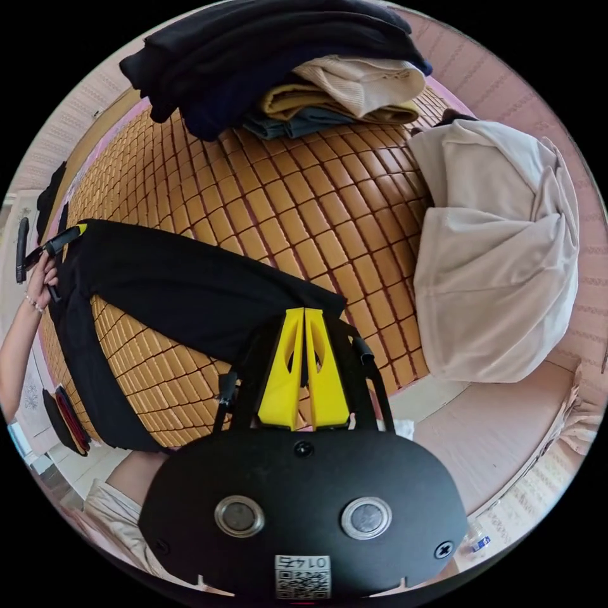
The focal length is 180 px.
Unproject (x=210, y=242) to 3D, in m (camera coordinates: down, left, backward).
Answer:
(-0.083, 0.114, -0.189)

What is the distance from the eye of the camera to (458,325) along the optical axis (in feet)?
0.497

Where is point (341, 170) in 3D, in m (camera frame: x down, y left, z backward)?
(-0.173, -0.046, -0.176)

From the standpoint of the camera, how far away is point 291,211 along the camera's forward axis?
0.604 feet

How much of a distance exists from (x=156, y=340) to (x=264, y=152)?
303 mm

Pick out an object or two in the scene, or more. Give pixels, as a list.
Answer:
- beige garment (500, 253)

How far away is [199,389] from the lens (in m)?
0.209

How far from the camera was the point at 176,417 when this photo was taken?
21.5 centimetres

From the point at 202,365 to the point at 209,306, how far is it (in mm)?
82

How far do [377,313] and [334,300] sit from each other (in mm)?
53

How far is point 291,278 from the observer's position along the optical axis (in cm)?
18.9

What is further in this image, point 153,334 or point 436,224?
point 153,334

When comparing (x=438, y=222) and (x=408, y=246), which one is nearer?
(x=438, y=222)

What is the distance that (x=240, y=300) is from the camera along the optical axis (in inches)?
7.62

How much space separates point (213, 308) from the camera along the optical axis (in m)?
0.196

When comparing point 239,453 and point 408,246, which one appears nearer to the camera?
point 239,453

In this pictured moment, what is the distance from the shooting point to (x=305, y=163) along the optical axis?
0.579 feet

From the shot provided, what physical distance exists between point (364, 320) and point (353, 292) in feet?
0.115
